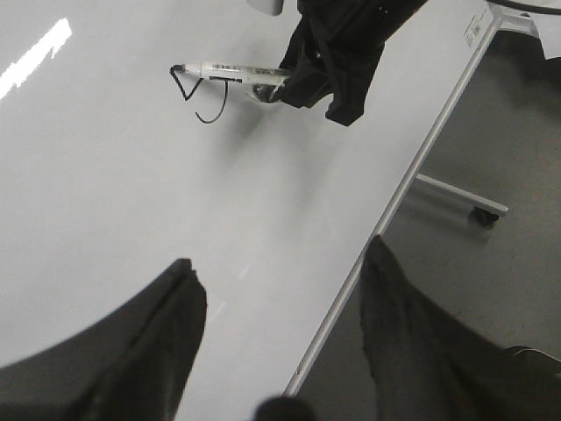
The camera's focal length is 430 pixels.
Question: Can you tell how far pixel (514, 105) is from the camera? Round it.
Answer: about 57 inches

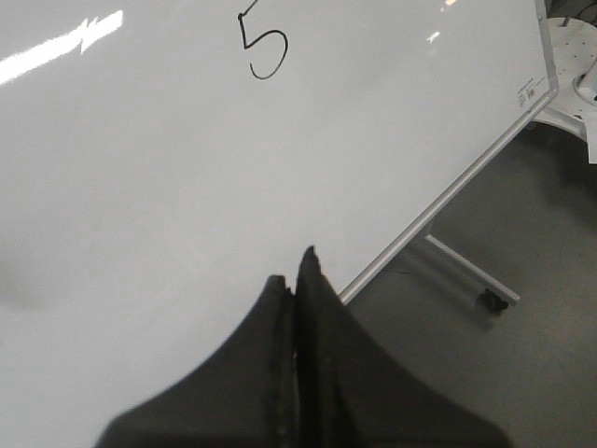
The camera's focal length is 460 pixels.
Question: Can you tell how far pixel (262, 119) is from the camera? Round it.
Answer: about 17 inches

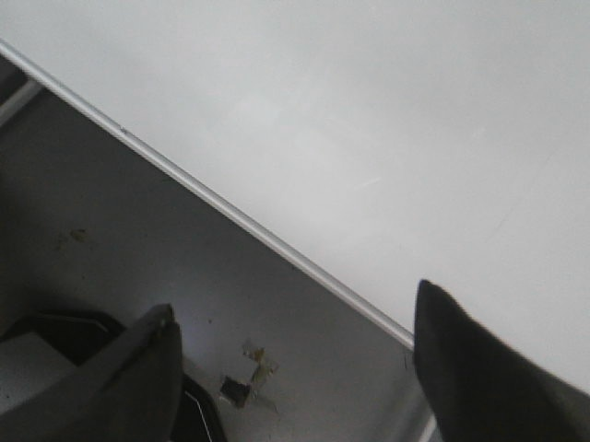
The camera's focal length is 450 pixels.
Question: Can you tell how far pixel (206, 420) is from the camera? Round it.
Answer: about 37 inches

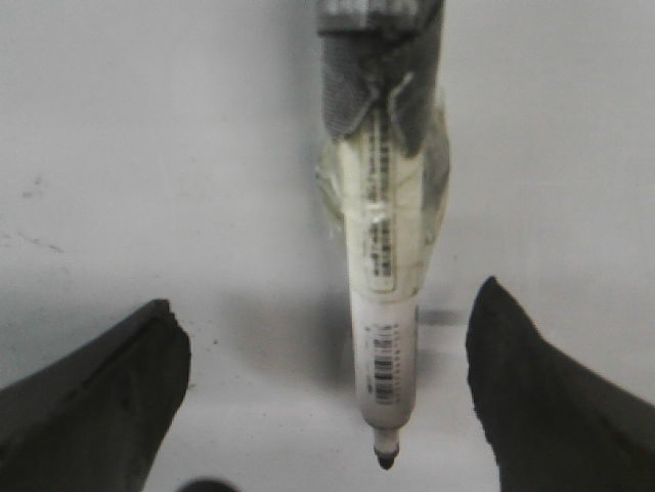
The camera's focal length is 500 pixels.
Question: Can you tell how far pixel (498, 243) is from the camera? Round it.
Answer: about 5 inches

